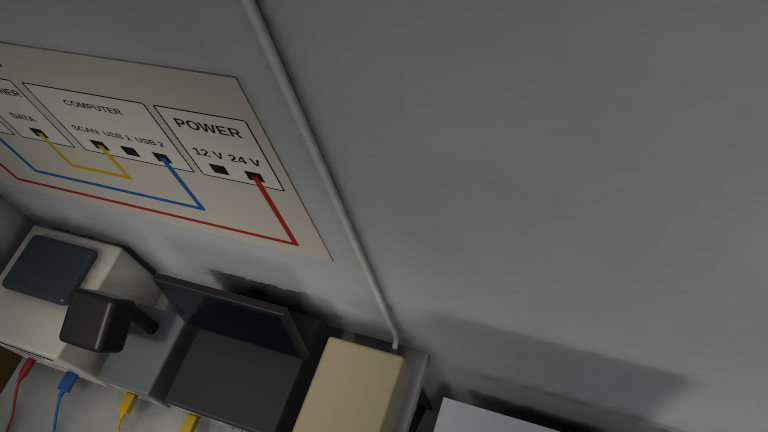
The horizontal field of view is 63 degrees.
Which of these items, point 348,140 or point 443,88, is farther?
point 348,140

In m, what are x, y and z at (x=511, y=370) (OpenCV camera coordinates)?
(0.171, 0.207, 0.840)

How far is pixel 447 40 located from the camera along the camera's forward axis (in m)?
0.36

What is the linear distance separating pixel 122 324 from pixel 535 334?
0.51 metres

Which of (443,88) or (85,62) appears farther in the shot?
(85,62)

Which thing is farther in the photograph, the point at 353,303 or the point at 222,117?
the point at 353,303

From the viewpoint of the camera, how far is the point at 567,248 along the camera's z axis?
514mm

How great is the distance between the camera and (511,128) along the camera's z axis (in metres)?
0.41

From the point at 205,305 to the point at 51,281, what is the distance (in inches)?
10.13

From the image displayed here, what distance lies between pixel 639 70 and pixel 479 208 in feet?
0.65

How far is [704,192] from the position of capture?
0.40 m

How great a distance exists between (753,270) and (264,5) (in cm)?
38.6

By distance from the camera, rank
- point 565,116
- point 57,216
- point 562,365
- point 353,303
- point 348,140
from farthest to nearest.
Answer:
point 57,216 → point 353,303 → point 562,365 → point 348,140 → point 565,116

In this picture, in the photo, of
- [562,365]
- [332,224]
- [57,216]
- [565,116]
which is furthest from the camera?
[57,216]

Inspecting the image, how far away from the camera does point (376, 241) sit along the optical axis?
62.7 centimetres

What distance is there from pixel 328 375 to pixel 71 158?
0.41 meters

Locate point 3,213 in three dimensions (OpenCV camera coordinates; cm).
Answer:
(-56.7, -0.4, 93.4)

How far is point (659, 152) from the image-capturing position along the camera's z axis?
379 millimetres

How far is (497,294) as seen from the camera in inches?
25.21

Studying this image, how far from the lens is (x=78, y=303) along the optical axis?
786 millimetres

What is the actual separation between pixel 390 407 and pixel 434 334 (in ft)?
0.36

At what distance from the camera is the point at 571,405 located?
88.7cm

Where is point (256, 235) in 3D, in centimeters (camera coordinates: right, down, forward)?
(-14.6, 2.2, 71.7)
